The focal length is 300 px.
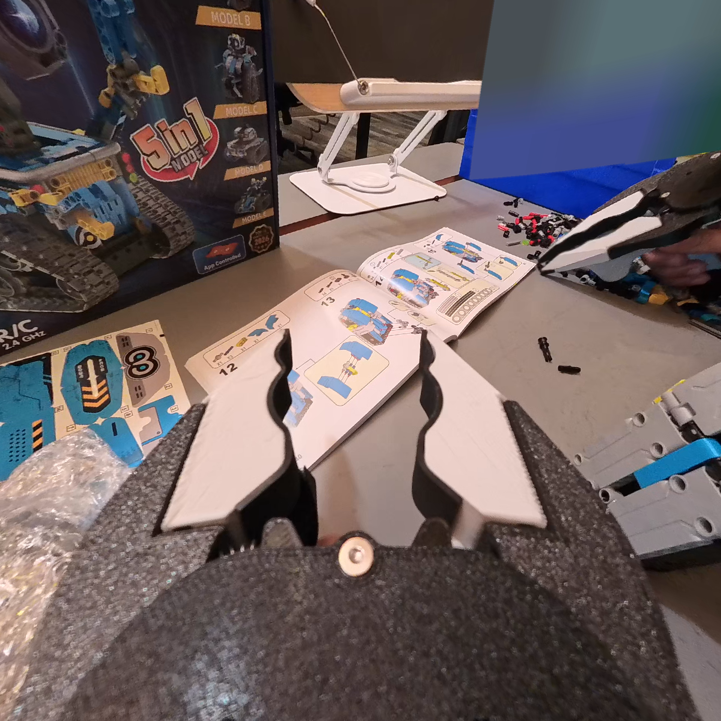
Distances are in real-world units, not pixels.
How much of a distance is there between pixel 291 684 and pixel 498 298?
0.33 metres

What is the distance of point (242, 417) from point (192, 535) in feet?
0.11

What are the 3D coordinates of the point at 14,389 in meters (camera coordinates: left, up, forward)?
(0.228, -0.019, 0.199)

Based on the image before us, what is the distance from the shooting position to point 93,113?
0.18 m

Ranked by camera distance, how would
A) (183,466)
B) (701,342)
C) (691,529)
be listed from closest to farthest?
1. (183,466)
2. (691,529)
3. (701,342)

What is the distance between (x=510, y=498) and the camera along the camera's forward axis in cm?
6.5

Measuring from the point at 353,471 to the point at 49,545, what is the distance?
5.16 inches

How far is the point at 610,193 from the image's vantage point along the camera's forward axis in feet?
1.41

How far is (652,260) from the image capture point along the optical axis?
1.041ft

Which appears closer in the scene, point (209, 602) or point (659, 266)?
point (209, 602)

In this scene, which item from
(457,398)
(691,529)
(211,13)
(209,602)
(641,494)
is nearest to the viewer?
(209,602)

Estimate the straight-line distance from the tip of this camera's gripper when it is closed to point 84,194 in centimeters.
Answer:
20.6

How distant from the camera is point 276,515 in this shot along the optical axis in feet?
0.23

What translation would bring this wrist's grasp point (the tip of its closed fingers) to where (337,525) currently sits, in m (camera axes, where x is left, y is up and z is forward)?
(0.013, -0.103, 0.009)

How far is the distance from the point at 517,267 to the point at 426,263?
116mm

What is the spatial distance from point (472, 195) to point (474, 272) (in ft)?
0.87

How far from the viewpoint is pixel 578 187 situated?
452 millimetres

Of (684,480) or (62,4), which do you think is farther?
(62,4)

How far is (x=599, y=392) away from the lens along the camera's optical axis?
240mm

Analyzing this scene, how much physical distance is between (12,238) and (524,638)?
29.6 cm

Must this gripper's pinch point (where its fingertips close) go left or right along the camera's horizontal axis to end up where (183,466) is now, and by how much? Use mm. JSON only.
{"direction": "left", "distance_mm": 42}

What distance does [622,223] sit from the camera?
313mm

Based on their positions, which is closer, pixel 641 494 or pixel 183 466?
pixel 183 466

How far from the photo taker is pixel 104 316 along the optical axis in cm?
25.1

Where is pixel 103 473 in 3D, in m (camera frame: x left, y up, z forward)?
(0.124, -0.055, 0.146)

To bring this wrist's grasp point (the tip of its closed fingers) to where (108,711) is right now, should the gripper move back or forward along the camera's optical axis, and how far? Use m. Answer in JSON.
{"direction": "back", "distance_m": 0.116}

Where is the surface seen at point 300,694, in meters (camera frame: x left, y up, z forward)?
(0.008, -0.042, 0.038)
